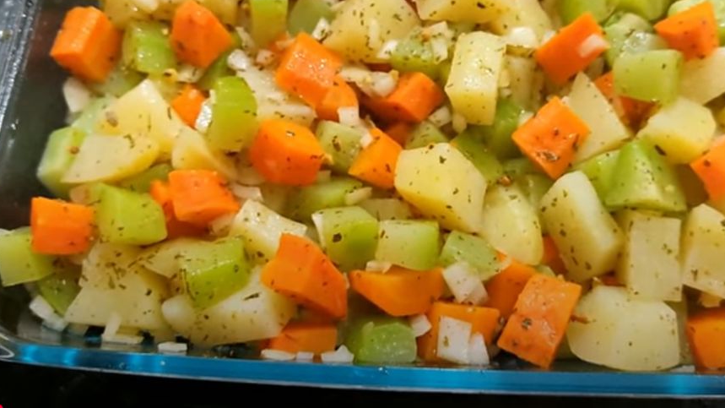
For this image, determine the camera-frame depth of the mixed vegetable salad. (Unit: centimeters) 37.4 centimetres.
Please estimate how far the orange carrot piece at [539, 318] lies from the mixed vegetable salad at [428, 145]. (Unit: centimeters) 7.0 centimetres.
